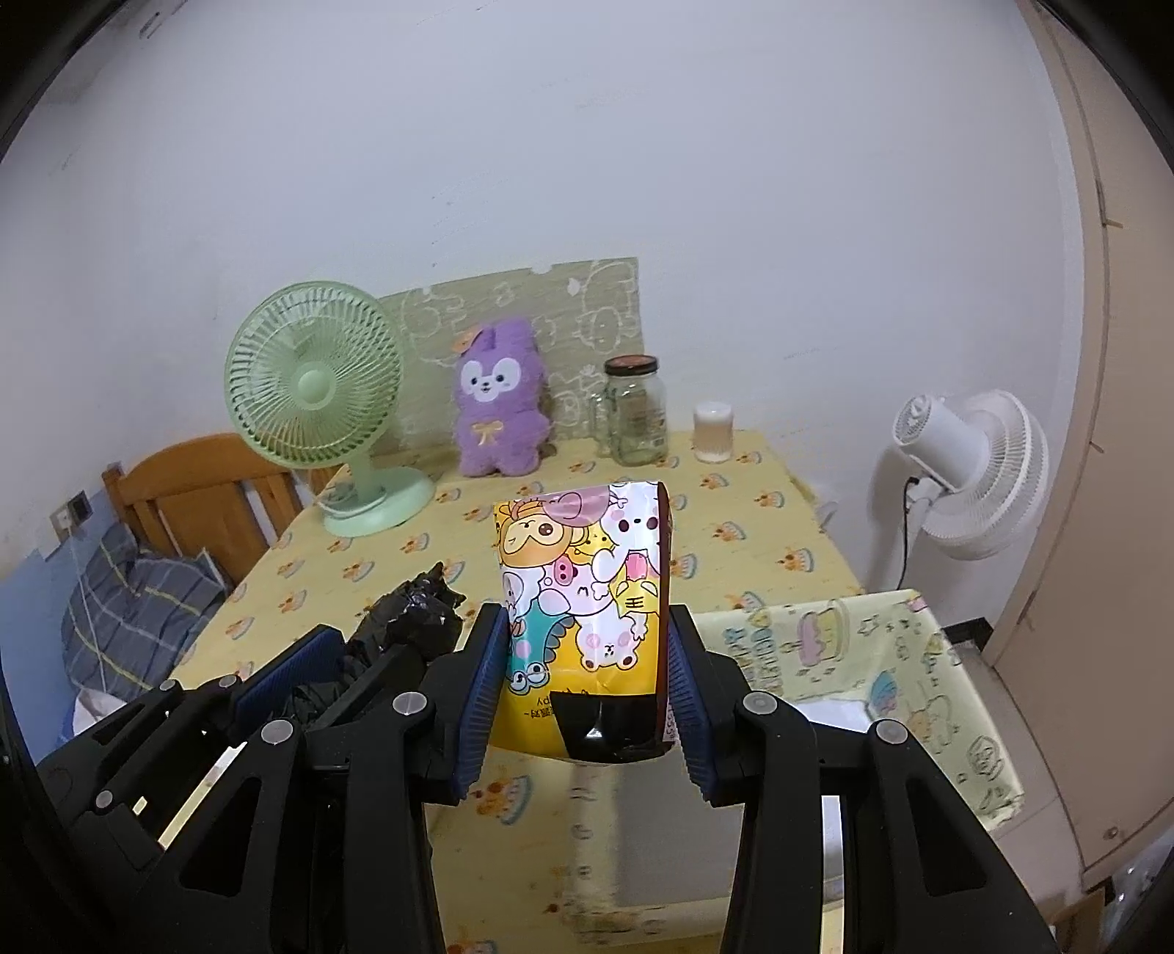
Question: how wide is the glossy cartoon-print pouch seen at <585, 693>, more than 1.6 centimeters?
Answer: yes

